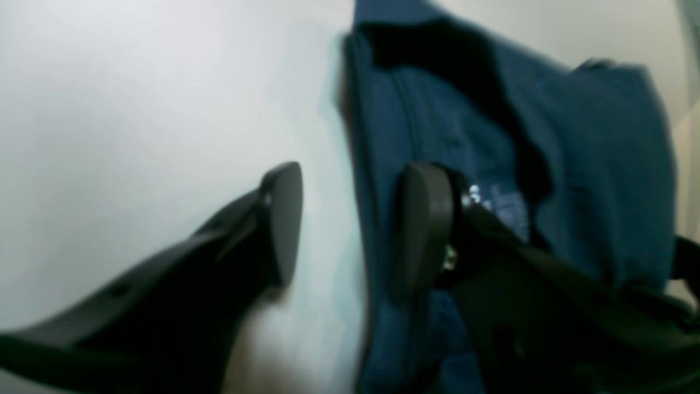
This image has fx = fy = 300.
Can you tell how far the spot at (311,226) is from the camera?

The camera is 135 mm from the spot at (311,226).

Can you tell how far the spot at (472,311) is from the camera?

The camera is 83 mm from the spot at (472,311).

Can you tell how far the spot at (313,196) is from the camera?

The camera is 136 mm from the spot at (313,196).

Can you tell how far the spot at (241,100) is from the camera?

The camera is 125 mm from the spot at (241,100).

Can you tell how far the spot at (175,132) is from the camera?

The camera is 116 mm from the spot at (175,132).

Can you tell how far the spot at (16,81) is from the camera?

The camera is 97 mm from the spot at (16,81).

